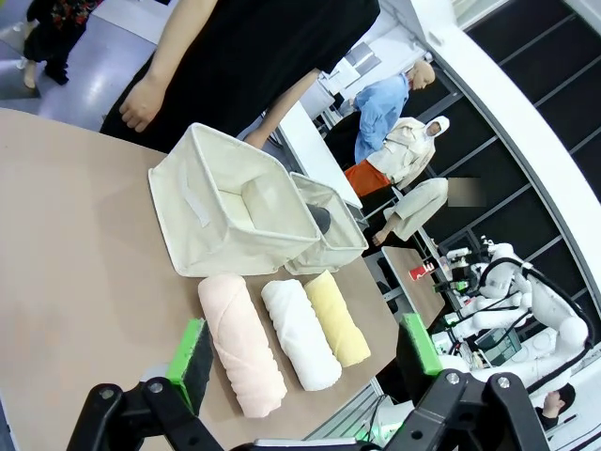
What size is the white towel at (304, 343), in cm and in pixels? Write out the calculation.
True size ≈ 21.3 cm
Edge pixels: (274, 280), (326, 387)
Size in pixels = √((326 - 274)² + (387 - 280)²) = 119 px
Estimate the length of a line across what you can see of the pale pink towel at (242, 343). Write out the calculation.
True size ≈ 7.2 cm
Edge pixels: (218, 354), (265, 335)
Size in pixels = √((265 - 218)² + (354 - 335)²) = 51 px
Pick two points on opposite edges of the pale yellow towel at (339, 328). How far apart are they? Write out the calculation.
True size ≈ 20.6 cm
Edge pixels: (315, 279), (357, 363)
Size in pixels = √((357 - 315)² + (363 - 279)²) = 94 px
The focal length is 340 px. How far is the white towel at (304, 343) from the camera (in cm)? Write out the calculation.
Distance from the camera = focal length · true size / size in pixels = 340 · 21.3 / 119 = 60.9 cm
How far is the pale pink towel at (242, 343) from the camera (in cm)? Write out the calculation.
Distance from the camera = focal length · true size / size in pixels = 340 · 7.2 / 51 = 48.0 cm
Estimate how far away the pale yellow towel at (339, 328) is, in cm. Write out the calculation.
Distance from the camera = focal length · true size / size in pixels = 340 · 20.6 / 94 = 74.5 cm
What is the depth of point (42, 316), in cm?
29.1
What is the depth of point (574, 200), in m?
3.060
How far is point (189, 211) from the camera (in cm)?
50.9
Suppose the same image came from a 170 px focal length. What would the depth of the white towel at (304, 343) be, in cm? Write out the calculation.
Distance from the camera = focal length · true size / size in pixels = 170 · 21.3 / 119 = 30.4 cm
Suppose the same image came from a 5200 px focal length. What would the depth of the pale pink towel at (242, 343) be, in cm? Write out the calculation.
Distance from the camera = focal length · true size / size in pixels = 5200 · 7.2 / 51 = 734.1 cm
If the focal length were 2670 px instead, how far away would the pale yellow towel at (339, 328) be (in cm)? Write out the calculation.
Distance from the camera = focal length · true size / size in pixels = 2670 · 20.6 / 94 = 585.1 cm
